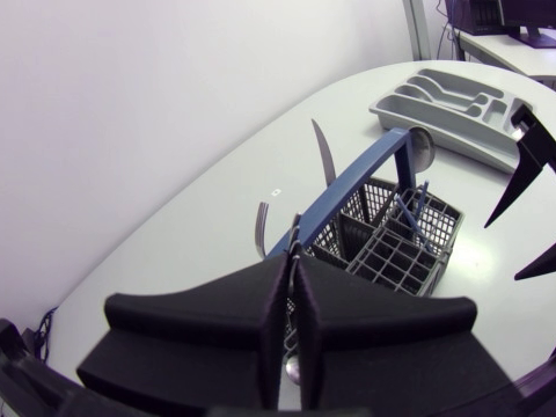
### Which is the closer of the two, the surface at 232,38 or the surface at 448,93?
The surface at 448,93 is closer to the camera.

### Distance from the surface at 85,187 to the surface at 100,243 (centimeters)?
17.2 centimeters

### Who's closer to the camera, the surface at 100,243 or the surface at 85,187?
That would be the surface at 85,187.

### I need to know if the surface at 300,99 is closer than 53 centimeters to the camera.
no

### Could you figure out which of the surface at 153,189 and the surface at 505,286 is farther away?
the surface at 153,189

### How far are the surface at 232,38 and the surface at 448,93 from each other (centimeters)?
That's roughly 59.6 centimeters.

